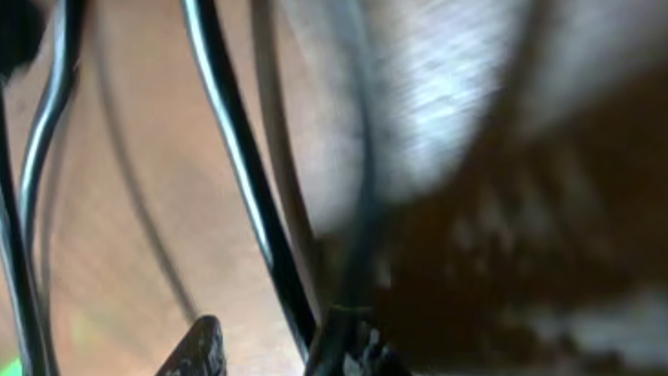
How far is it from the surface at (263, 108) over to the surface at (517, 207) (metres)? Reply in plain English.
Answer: It's about 0.039 metres.
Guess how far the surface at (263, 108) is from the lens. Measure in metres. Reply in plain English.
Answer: 0.089 metres.
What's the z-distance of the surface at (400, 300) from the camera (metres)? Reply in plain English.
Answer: Roughly 0.089 metres from the viewpoint.
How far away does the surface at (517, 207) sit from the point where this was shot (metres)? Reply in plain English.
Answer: 0.072 metres from the camera.
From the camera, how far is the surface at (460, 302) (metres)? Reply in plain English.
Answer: I'd say 0.083 metres.
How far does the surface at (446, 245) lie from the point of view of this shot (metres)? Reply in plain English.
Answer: That's 0.080 metres.
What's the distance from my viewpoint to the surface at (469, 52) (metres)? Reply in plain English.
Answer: The surface at (469, 52) sits about 0.067 metres away.
